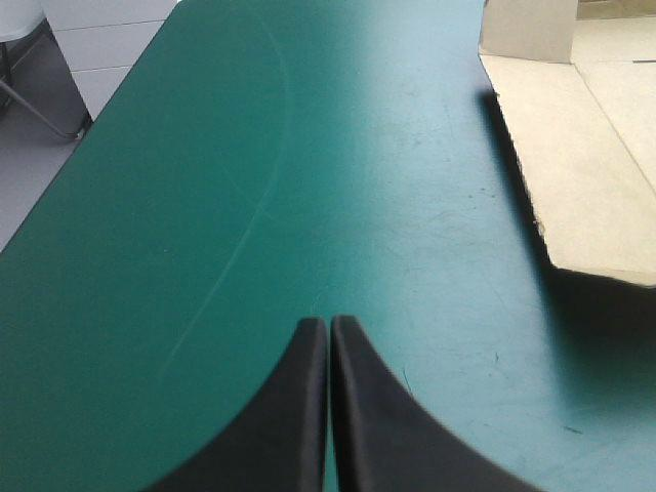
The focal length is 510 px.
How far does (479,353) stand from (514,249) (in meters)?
0.090

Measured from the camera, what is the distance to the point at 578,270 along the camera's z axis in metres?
0.302

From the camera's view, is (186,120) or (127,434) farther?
(186,120)

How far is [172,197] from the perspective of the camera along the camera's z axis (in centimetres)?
42.0

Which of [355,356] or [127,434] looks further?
[127,434]

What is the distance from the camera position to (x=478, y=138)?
0.450m

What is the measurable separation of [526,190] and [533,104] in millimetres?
121

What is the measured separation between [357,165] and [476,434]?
23.8cm

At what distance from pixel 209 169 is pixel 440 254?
21.3 cm

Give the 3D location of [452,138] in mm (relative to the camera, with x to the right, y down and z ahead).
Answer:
(115, -73, 452)

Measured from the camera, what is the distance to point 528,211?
0.380m

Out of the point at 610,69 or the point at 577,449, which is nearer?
the point at 577,449

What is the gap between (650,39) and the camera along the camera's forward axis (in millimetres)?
541

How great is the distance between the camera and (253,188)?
0.422 metres

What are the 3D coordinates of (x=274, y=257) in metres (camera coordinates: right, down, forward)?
(-0.036, 0.027, 0.365)

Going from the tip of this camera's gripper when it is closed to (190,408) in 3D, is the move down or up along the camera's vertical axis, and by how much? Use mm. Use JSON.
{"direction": "down", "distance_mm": 74}

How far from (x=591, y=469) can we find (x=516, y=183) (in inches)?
8.53

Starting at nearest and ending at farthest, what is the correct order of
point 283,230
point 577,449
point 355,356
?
point 355,356 → point 577,449 → point 283,230

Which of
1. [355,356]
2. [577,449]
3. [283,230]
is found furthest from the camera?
[283,230]

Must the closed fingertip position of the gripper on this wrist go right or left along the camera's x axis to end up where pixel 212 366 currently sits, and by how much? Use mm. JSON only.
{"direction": "left", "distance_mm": 68}

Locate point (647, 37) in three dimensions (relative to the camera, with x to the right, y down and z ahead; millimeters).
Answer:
(344, -195, 545)

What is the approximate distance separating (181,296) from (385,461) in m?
0.300

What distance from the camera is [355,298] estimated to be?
13.12 inches

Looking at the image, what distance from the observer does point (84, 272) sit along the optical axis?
367 mm

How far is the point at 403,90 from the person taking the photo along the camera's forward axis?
51.6cm

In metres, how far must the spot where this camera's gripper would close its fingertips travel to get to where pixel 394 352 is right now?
0.193

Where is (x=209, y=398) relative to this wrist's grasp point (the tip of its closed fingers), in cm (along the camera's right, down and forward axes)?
(-6.7, 7.0, 17.0)
